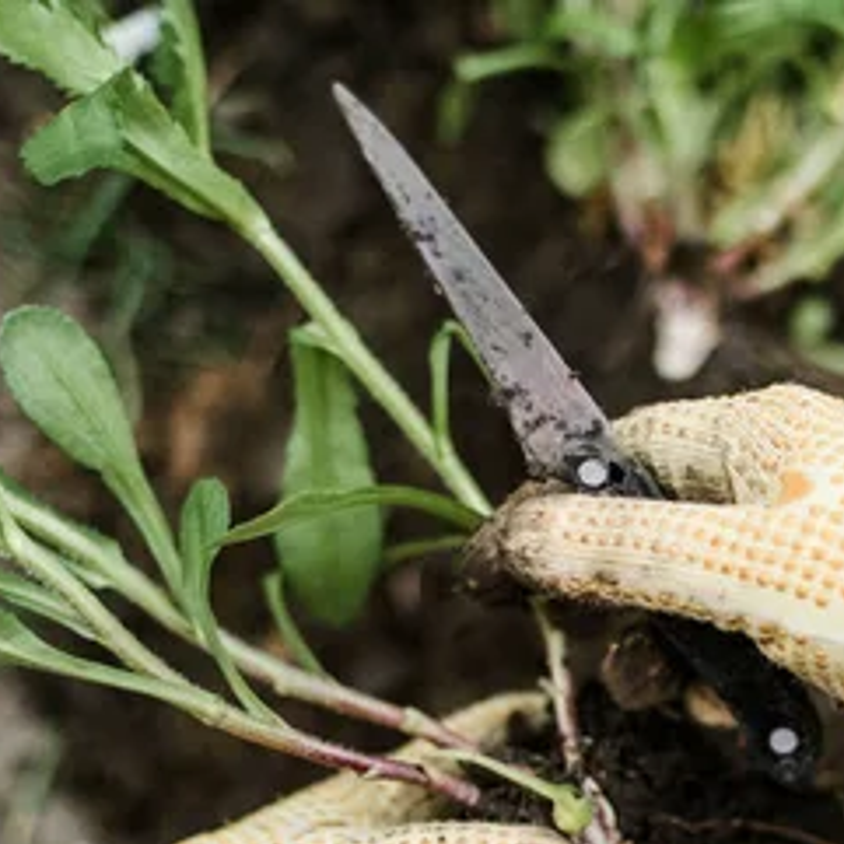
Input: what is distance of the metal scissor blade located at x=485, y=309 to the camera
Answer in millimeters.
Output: 632 mm
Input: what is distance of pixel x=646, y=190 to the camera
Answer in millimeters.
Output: 799 mm
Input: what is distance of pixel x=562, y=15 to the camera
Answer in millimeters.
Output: 751 mm
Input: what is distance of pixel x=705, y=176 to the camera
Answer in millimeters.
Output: 815 mm
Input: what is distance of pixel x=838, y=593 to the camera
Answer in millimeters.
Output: 602 mm
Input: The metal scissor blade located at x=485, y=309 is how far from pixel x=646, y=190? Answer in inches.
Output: 7.3 in
